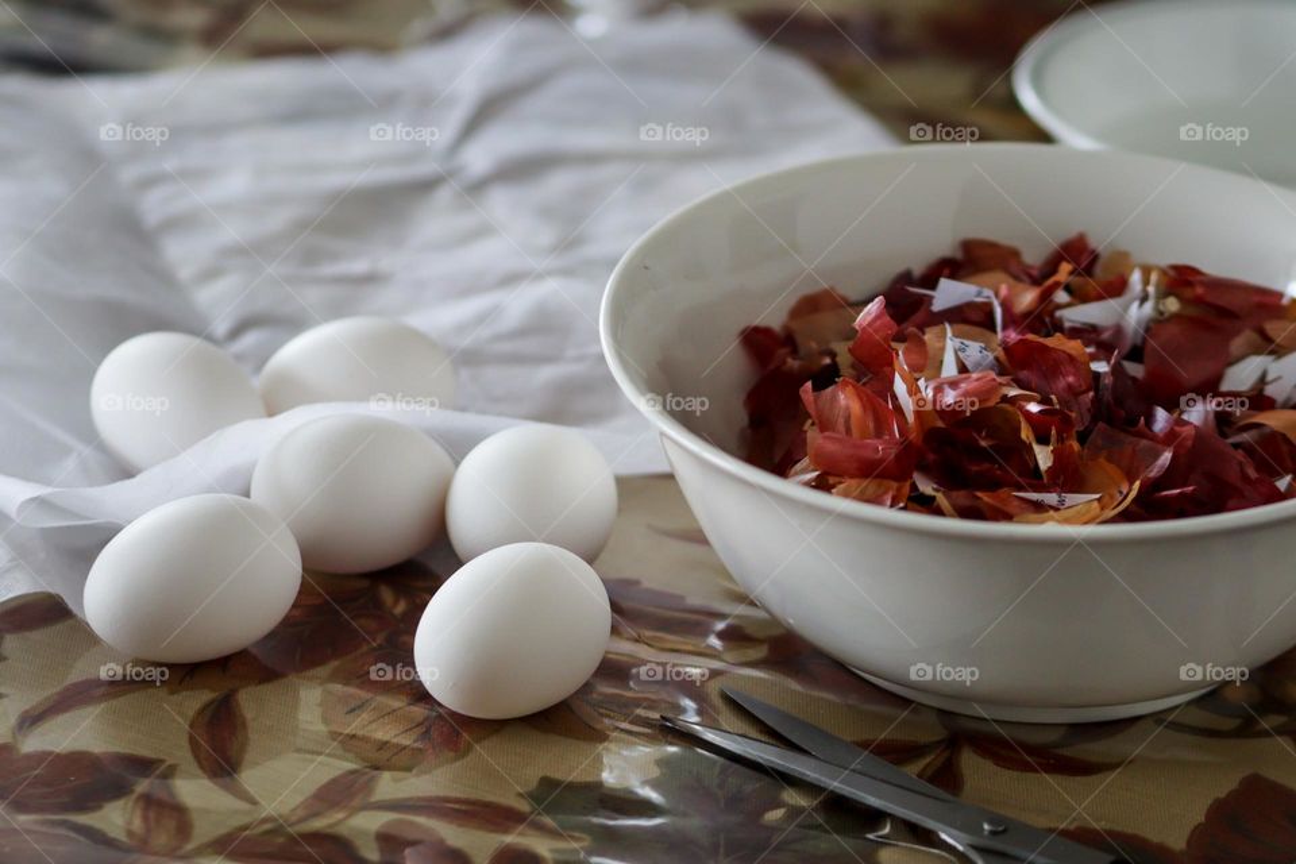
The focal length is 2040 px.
[request] How wide does the white egg at pixel (192, 581) measure?
[reply] 4.3 cm
[request] Using depth, how far is the white egg at pixel (192, 581) from the scissor blade at pixel (833, 745)?
[reply] 17.5 cm
[request] Okay, and how long is the bowl foot?
[reply] 9.5 cm
[request] Checking: how far is the bowl foot from my camera right now?
[reply] 52.8 cm
